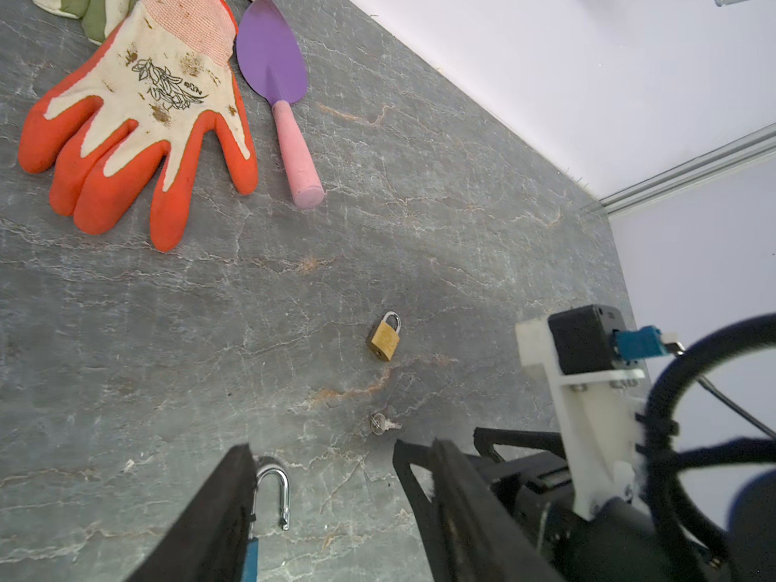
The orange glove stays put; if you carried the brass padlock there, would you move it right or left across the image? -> left
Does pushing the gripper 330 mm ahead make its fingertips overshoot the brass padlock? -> yes
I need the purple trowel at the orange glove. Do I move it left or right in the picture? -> left
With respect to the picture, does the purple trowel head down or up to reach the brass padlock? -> down
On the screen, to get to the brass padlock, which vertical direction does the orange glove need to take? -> down
